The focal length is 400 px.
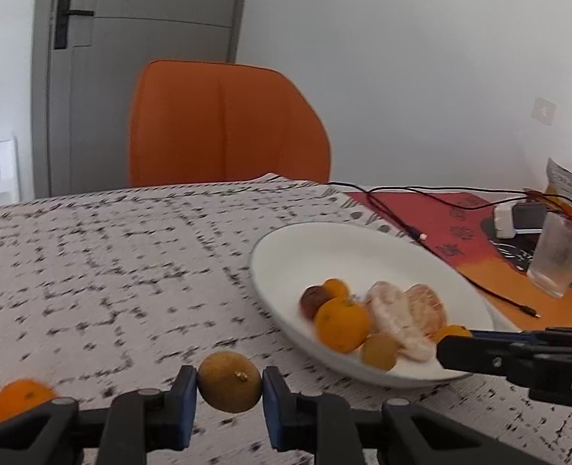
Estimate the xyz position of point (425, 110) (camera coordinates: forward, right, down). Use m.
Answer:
(0.970, 0.371, -0.324)

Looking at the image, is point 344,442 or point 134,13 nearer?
point 344,442

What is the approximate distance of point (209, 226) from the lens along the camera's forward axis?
0.397 meters

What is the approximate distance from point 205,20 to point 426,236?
57.03 inches

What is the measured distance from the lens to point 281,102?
2.806 ft

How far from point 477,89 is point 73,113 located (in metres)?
1.393

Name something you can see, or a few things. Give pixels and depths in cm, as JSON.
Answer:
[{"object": "brownish-yellow fruit", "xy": [229, 382], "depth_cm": 12.2}, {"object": "larger orange", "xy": [22, 398], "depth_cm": 14.3}, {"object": "patterned counter", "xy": [50, 268], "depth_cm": 28.1}]

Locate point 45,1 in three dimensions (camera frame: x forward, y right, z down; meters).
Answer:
(1.098, -0.841, -0.909)

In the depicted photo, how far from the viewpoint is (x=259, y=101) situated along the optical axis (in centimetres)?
83.5

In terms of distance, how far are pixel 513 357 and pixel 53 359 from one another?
25.2cm

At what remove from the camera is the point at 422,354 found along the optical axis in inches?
10.38

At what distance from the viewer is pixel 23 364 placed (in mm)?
190

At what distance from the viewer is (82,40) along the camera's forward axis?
49.61 inches

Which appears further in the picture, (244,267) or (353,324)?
(244,267)

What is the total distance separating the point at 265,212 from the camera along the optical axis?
1.481 ft

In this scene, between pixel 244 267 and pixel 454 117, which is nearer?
pixel 244 267

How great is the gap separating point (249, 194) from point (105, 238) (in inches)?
8.27

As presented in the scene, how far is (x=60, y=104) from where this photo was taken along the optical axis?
4.322ft
